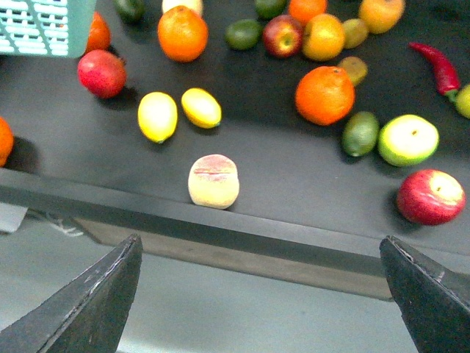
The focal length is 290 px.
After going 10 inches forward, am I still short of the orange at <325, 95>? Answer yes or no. yes
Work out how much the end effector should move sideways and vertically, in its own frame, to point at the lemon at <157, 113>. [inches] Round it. left by 5 inches, down by 3 inches
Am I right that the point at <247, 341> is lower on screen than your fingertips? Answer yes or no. yes
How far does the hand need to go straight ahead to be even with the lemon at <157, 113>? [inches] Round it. approx. 15 inches
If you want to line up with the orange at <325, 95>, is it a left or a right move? right
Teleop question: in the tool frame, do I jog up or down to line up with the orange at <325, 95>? down
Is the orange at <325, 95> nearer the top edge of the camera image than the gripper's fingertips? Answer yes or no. yes
